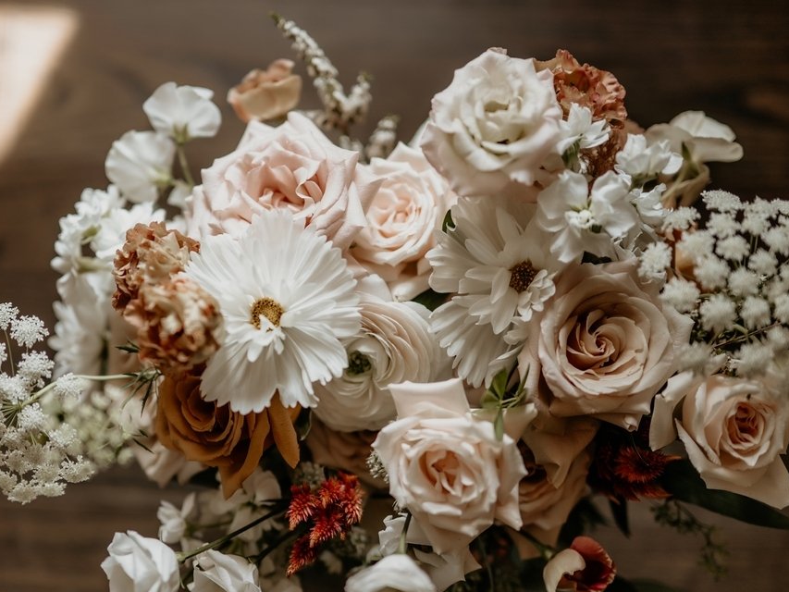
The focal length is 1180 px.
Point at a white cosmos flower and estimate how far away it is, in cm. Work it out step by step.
Pixel: (277, 312)
Edges: (261, 410), (280, 210)
Apparent size = sqrt((280 - 261)**2 + (410 - 210)**2) = 201 px
Real size ~ 8.3 cm
Depth = focal length * real size / apparent size = 1180 * 8.3 / 201 = 48.7 cm
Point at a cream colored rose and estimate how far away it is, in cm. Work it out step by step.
Pixel: (285, 183)
Edges: (192, 191), (376, 181)
Apparent size = sqrt((376 - 192)**2 + (191 - 181)**2) = 184 px
Real size ~ 8.1 cm
Depth = focal length * real size / apparent size = 1180 * 8.1 / 184 = 51.9 cm
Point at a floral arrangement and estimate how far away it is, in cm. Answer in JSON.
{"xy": [412, 352], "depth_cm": 51.0}
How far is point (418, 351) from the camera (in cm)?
51.4
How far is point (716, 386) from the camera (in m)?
0.492
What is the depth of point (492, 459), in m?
0.466
